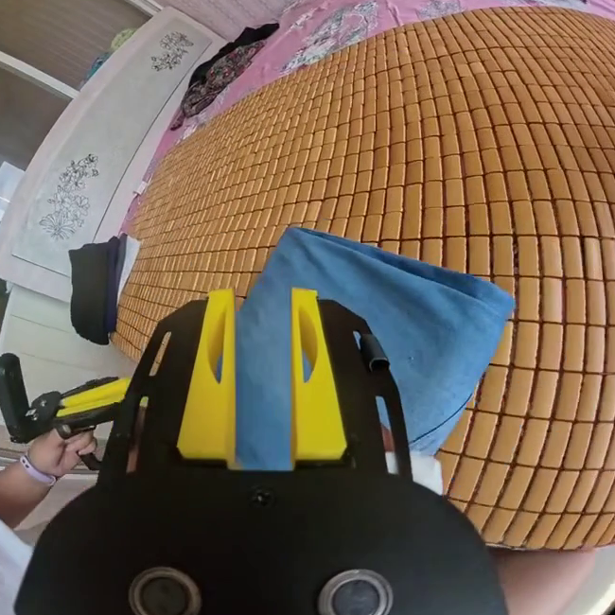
How far away from the viewer does pixel (439, 255) sit (centimetres)? Round it.
25 centimetres.
How far away from the viewer does pixel (258, 370) sit (centimetres)? Round it.
31 centimetres.
What is the Euclidean distance between pixel (426, 376) and pixel (370, 171) (centimetres)? Round it.
26 centimetres.
What is the distance between the camera and pixel (426, 376) (centimetres)? Round it.
22 centimetres.
what is distance of pixel (370, 171) to the camera
[centimetres] Round it.
33 centimetres.
What's the distance from my viewpoint to pixel (254, 94) (centimetres)? Round it.
63 centimetres.
camera to pixel (270, 352) distance pls
[centimetres] Round it.
31 centimetres.
